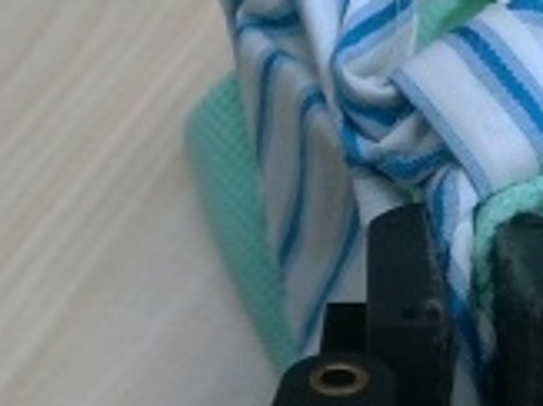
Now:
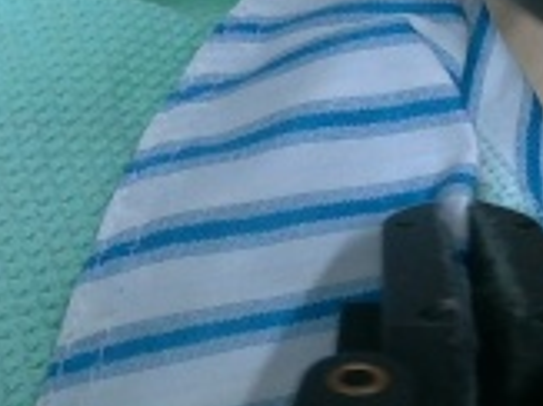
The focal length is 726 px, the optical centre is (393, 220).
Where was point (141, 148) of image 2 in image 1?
hidden
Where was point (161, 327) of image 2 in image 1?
hidden
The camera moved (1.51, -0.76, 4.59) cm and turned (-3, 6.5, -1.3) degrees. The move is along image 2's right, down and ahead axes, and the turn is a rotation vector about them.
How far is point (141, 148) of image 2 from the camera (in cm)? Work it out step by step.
Same point in image 1: hidden, so can't triangulate
Depth ≈ 9.6 cm
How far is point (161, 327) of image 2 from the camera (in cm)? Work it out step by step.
Same point in image 1: hidden, so can't triangulate
Depth ≈ 8.6 cm
